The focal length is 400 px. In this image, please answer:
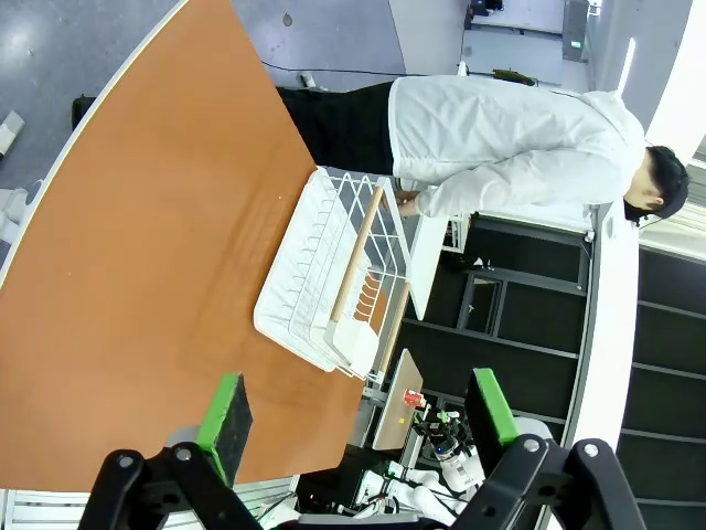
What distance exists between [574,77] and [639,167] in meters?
5.055

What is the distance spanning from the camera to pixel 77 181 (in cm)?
29.5

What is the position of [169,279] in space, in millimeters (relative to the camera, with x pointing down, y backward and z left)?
(11, -433, 214)

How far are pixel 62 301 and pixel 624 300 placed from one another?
5.626 m

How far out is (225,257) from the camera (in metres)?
0.528

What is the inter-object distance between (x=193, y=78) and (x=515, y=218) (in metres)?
5.632

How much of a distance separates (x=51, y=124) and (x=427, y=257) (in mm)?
1517

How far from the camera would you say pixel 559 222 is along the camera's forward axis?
5128 millimetres

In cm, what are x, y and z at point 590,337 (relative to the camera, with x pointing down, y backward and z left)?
(85.5, -446.9, -306.4)

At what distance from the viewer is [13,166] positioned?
77.6 centimetres

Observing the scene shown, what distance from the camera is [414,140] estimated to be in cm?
96.0

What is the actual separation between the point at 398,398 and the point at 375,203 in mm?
1935

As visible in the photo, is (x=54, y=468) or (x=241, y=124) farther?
(x=241, y=124)

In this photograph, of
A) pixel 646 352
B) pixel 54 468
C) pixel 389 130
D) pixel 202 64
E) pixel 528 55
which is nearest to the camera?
pixel 54 468

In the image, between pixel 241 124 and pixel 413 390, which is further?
pixel 413 390

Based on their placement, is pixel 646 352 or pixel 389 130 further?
pixel 646 352

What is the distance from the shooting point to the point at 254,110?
1.699 feet

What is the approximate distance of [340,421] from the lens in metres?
1.150

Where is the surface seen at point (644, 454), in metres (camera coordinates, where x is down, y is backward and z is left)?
(2.306, -3.672, -3.673)

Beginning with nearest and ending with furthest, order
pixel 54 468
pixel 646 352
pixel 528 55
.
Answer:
pixel 54 468, pixel 646 352, pixel 528 55

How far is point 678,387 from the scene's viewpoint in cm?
378.5

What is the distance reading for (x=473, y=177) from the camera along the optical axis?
0.922 m

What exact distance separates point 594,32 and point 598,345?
438.1 cm
